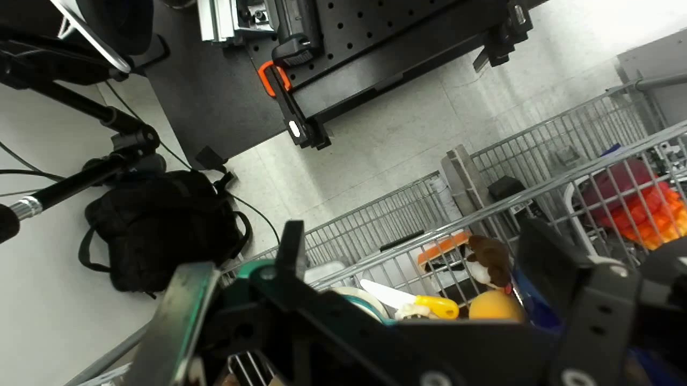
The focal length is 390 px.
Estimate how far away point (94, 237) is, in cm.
99.7
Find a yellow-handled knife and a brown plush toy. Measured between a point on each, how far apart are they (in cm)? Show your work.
Yellow-handled knife: at (394, 298), depth ≈ 52.0 cm
Brown plush toy: at (490, 251), depth ≈ 46.9 cm
Gap in the image plane ≈ 12.8 cm
Depth gap = 52.0 − 46.9 = 5.1 cm
Distance = √(gap in the image plane² + depth gap²) = √(12.8² + 5.1²) = 13.8 cm
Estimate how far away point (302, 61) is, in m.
0.450
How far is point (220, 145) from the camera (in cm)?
50.5
